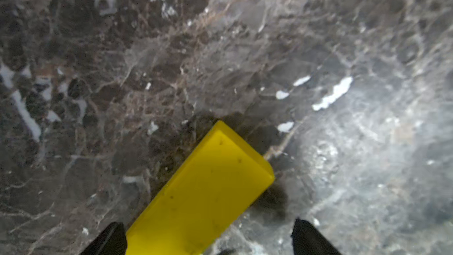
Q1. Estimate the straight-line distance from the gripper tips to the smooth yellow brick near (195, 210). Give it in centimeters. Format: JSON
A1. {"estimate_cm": 1.1}

